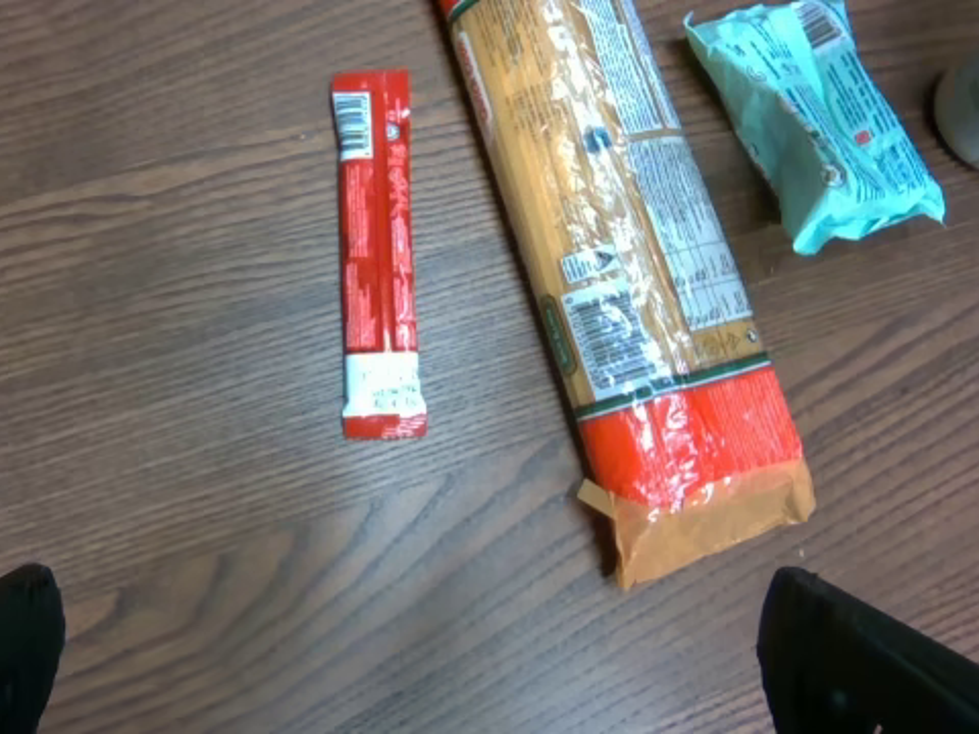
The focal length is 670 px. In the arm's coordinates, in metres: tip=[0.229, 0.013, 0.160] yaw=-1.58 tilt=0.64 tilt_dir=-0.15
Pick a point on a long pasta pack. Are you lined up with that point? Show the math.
Long pasta pack: at (655, 343)
Going straight down, the gripper lands at: (351, 528)
Error right in the image ≈ 0.115 m
Error up in the image ≈ 0.073 m
Image right, in the arm's axes = (cos(yaw), sin(yaw)) = (cos(-1.58), sin(-1.58)) = (-0.009, -1.000)
Image up, in the arm's axes = (-sin(yaw), cos(yaw)) = (1.000, -0.009)
Move = error right * image right + error up * image up = 0.115 * (-0.009, -1.000) + 0.073 * (1.000, -0.009) = (0.072, -0.116) m
New position = tip + move = (0.229, 0.013) + (0.072, -0.116) = (0.301, -0.103) m
Distance to move = sqrt(0.072^2 + (-0.116)^2) = 0.137 m
Lined up (within 0.02 m)? 0.137 >= 0.02, so no
